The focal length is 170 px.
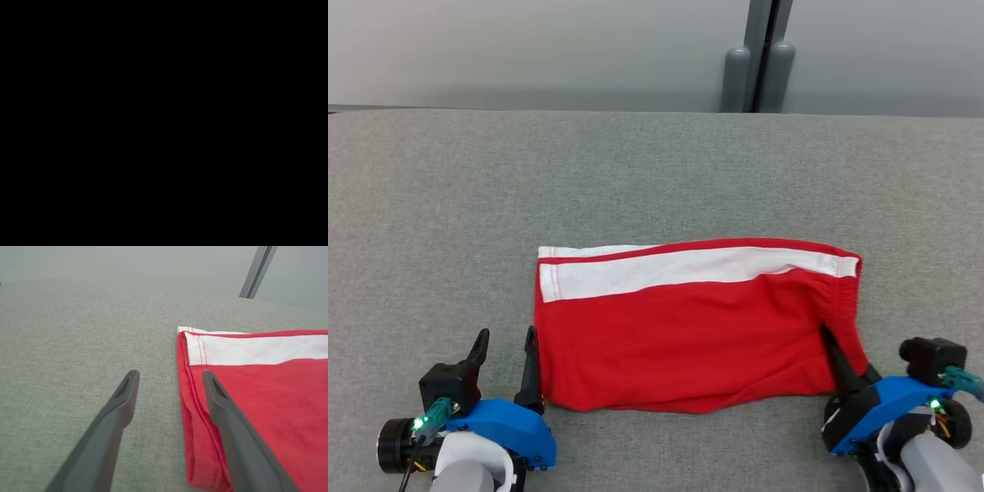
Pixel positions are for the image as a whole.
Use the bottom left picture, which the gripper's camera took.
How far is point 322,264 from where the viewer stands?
501mm

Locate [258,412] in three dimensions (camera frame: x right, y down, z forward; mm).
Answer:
(77, 35, 133)

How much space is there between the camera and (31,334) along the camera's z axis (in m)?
0.202

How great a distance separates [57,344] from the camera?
19.0cm

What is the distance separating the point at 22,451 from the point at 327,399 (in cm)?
24.3

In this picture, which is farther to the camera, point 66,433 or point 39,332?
point 39,332

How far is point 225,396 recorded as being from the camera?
80 millimetres

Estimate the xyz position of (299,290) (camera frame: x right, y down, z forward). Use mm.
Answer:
(508, -294, 576)

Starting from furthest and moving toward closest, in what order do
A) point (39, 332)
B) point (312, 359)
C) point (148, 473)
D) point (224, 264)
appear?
point (224, 264) → point (39, 332) → point (312, 359) → point (148, 473)

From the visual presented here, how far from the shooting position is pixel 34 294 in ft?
0.915

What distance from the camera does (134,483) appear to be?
107 mm

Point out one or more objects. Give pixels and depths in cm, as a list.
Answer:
- red cloth [299, 410]: 13.3 cm

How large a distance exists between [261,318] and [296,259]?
48.9cm

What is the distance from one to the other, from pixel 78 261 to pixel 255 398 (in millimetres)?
729

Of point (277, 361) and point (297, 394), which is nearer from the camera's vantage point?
point (297, 394)

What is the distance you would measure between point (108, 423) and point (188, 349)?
122mm

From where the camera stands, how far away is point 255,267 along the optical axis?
53.9cm

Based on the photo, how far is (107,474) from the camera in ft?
0.214
